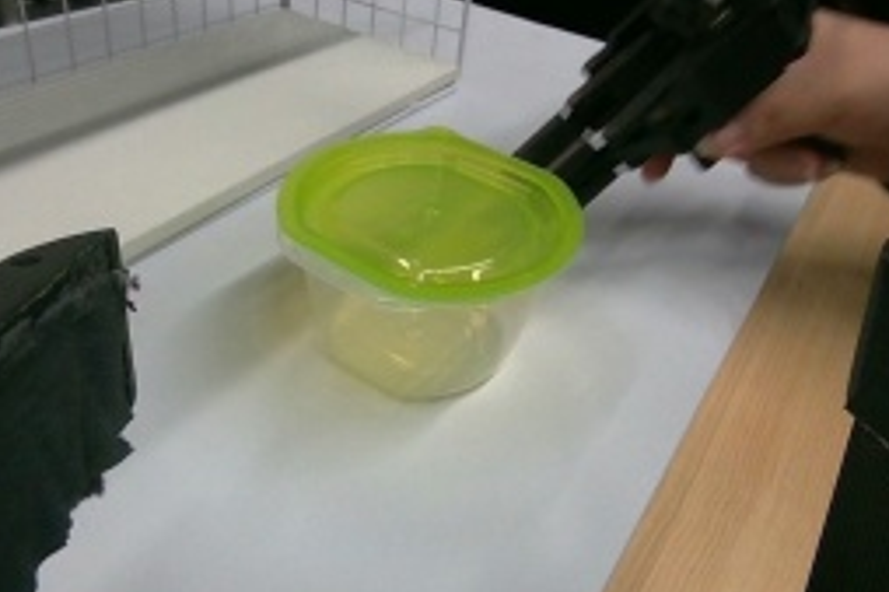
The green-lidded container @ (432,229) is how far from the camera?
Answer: ~0.273 m
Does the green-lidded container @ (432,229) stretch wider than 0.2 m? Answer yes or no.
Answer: no
